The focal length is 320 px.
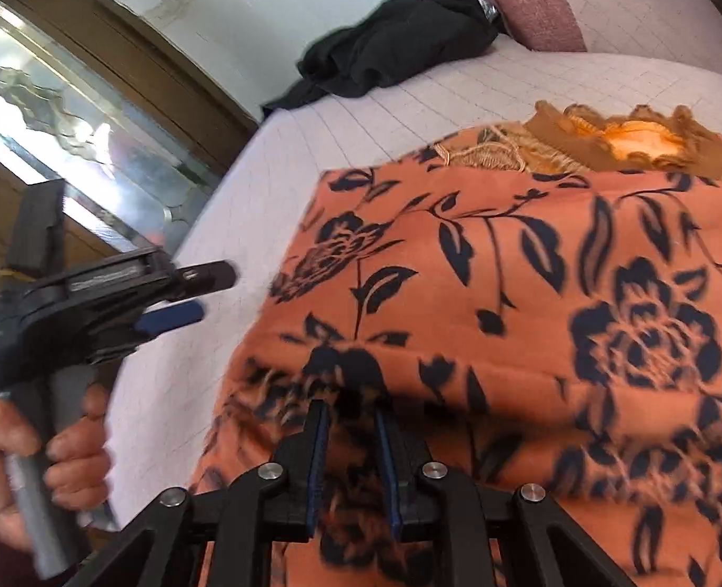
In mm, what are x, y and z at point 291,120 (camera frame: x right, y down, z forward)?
(-118, -307, 508)

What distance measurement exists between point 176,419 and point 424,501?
269 millimetres

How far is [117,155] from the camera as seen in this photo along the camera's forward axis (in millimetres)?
613

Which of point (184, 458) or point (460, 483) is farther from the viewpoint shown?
point (184, 458)

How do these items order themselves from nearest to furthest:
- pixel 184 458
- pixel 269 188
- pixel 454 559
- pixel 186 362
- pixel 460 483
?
pixel 454 559 < pixel 460 483 < pixel 184 458 < pixel 186 362 < pixel 269 188

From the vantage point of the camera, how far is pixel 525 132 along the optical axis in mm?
183

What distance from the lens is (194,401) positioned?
0.24m

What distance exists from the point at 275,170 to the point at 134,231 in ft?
1.77

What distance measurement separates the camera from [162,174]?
2.355ft

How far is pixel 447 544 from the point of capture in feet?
0.16

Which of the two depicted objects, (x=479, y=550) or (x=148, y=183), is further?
(x=148, y=183)

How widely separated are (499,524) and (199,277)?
0.588 ft

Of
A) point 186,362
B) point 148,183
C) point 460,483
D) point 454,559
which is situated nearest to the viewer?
point 454,559

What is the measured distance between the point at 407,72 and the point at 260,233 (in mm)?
265

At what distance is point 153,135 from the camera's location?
0.67 metres

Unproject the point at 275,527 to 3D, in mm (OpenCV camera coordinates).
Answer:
(-20, 54, 60)

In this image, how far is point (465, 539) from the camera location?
5.0 centimetres

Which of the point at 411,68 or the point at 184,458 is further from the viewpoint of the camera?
the point at 411,68

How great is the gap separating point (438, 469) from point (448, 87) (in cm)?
35.7

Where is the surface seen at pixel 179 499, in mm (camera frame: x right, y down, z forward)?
(-44, 49, 58)

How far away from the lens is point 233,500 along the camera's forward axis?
60 millimetres

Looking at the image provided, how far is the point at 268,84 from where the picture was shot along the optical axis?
0.84 m

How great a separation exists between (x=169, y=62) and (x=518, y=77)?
0.92m
